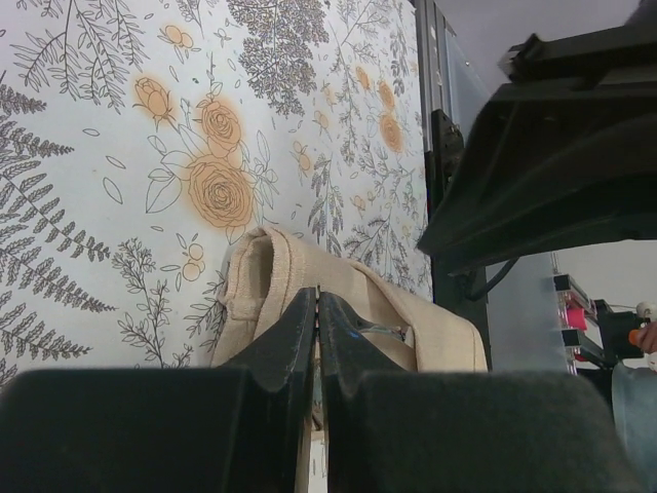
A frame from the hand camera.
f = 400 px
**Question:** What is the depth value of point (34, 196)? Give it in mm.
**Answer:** 149

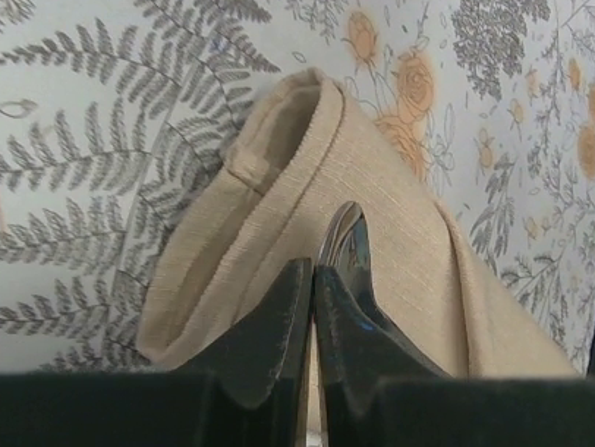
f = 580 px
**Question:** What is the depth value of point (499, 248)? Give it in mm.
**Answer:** 310

